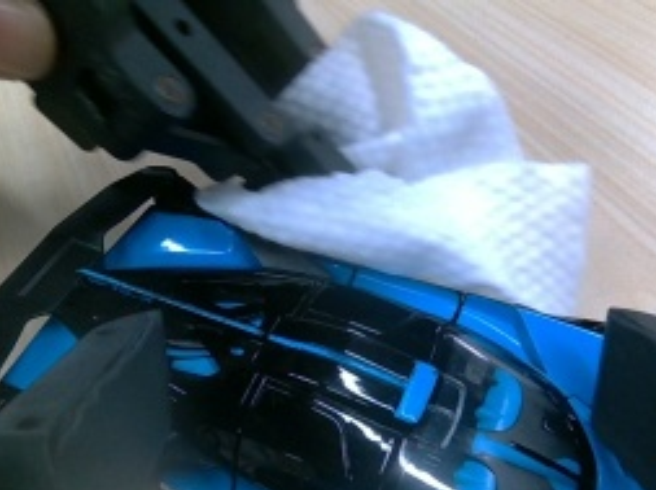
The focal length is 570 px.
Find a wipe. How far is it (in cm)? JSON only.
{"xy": [455, 213], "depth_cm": 11.9}
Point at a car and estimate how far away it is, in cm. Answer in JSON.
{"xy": [385, 462], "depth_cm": 9.2}
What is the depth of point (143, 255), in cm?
12.8
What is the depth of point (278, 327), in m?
0.104
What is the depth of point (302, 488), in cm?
9.3
